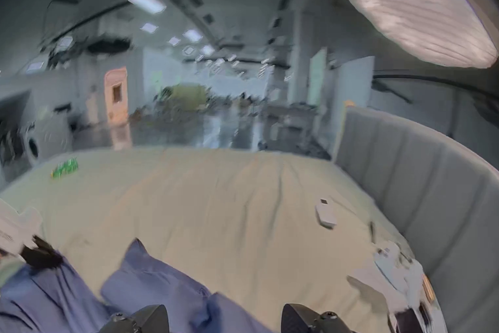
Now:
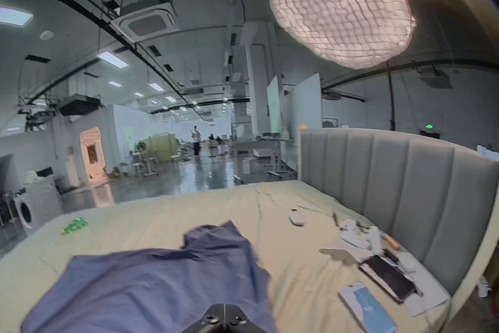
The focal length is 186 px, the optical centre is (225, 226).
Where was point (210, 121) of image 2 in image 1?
[244, 79]
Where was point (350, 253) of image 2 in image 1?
[385, 296]
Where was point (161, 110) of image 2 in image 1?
[195, 60]
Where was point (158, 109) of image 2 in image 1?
[191, 58]
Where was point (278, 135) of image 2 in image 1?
[314, 108]
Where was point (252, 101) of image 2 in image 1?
[293, 68]
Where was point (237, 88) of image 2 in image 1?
[280, 51]
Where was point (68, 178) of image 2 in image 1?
[87, 116]
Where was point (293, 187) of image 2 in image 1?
[325, 170]
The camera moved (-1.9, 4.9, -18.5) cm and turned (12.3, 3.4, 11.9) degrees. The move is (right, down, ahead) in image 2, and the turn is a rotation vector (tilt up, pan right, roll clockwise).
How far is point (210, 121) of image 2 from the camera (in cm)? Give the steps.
Same point in image 1: (244, 79)
Lens distortion: too large to triangulate
Depth by eye ≈ 663.7 cm
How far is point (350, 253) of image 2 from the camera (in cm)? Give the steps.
Same point in image 1: (385, 296)
Lens distortion: too large to triangulate
Depth by eye ≈ 43.4 cm
